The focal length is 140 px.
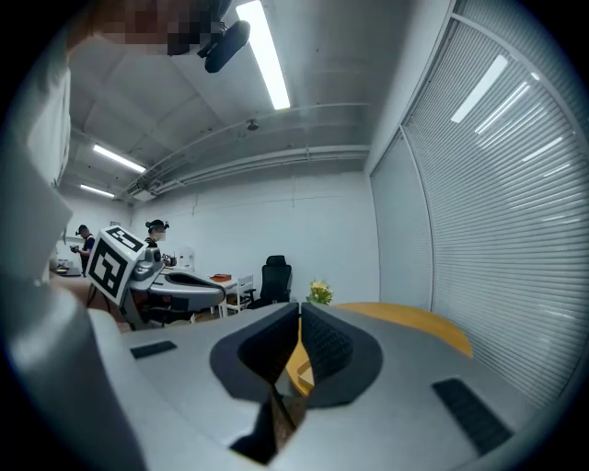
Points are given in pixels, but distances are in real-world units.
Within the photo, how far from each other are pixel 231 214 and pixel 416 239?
9.830 feet

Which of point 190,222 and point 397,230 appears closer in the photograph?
point 397,230

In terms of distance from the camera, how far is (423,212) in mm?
929

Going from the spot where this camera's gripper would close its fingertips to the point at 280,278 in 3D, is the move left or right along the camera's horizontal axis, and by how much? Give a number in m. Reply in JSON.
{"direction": "left", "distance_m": 0.281}

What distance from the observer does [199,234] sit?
2.78 metres

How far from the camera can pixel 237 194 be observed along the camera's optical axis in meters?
2.73

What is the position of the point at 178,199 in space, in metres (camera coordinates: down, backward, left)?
(-0.981, -3.109, 3.348)

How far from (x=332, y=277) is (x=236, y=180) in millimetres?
2745

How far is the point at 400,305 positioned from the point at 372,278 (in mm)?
1172

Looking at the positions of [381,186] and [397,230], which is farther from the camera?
[381,186]

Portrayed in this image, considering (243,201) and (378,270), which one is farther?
(243,201)

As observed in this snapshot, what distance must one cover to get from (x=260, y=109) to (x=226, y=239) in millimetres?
2591

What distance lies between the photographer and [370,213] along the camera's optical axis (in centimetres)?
218.8

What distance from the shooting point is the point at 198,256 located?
2.70 m

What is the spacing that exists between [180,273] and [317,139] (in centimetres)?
295.4

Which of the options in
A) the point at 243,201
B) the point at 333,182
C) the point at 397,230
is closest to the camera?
the point at 397,230

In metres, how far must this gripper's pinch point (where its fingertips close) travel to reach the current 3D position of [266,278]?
2.29

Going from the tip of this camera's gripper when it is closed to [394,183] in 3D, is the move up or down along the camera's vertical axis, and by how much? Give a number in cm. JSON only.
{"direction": "up", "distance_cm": 64.1}

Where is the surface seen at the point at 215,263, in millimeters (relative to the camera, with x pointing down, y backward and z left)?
(608, -2602, 1703)

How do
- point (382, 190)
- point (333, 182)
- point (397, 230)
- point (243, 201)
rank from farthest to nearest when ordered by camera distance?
1. point (243, 201)
2. point (333, 182)
3. point (382, 190)
4. point (397, 230)

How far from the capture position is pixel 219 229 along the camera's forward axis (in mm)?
2697

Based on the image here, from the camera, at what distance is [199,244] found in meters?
2.74

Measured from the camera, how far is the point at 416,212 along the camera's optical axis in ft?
3.38

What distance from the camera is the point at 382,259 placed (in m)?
1.82

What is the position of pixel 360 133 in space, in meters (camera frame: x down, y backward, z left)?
(-1.859, -2.115, -1.148)

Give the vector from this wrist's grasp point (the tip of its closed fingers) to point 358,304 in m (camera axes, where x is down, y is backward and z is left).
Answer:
(0.559, -0.981, -0.535)

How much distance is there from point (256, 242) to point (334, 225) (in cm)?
143.7
